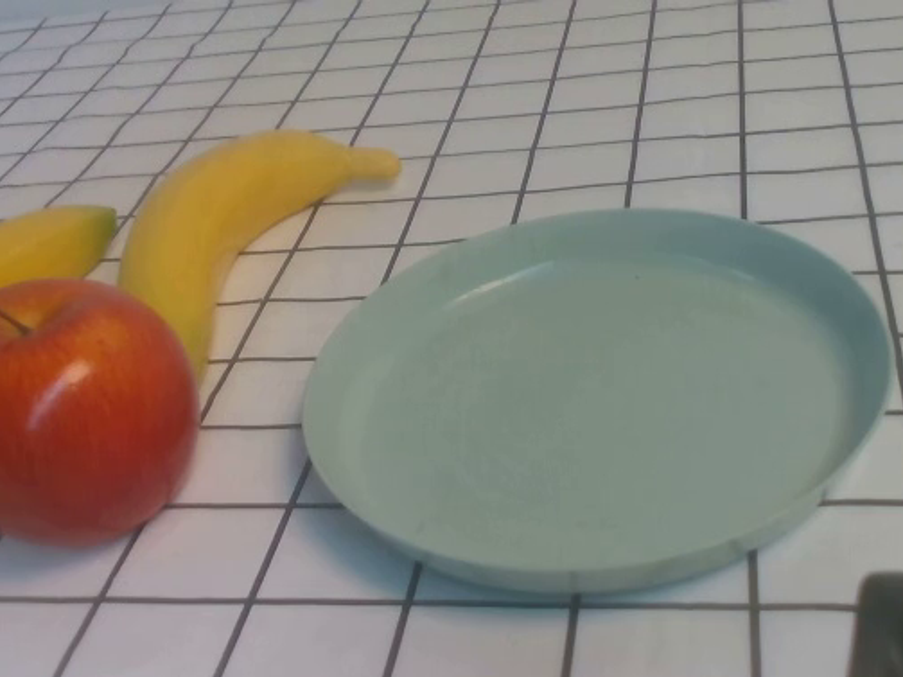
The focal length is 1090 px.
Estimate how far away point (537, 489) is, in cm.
33.8
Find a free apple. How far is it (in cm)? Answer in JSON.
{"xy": [67, 410], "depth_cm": 30.5}
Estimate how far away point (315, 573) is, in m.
0.33
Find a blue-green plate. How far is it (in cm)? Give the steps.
Position in the image: (600, 404)
Edges: (309, 454), (890, 349)
Size in pixels = sqrt((890 - 309)^2 + (454 - 349)^2) = 590 px
Actual size: about 18.8 cm
Distance = focal length * actual size / size in pixels = 1090 * 18.8 / 590 = 34.7 cm
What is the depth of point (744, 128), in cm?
51.2
